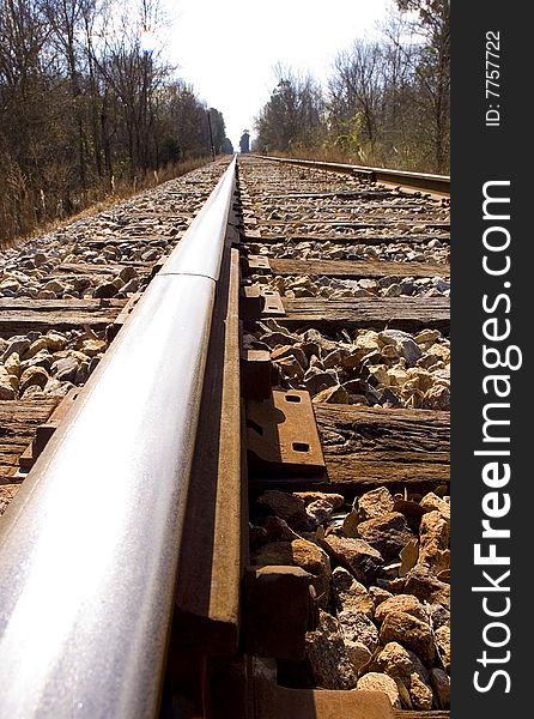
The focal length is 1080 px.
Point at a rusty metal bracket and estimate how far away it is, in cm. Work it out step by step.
Location: (284, 435)
Endpoints: (272, 391), (295, 473)
Span in pixels = sqrt((295 - 272)**2 + (473 - 391)**2) = 85 px
True span ~ 8.9 cm
Distance = focal length * true span / span in pixels = 1080 * 8.9 / 85 = 113.1 cm
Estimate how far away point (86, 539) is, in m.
0.89
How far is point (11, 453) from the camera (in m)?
1.12
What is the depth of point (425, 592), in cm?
102.1
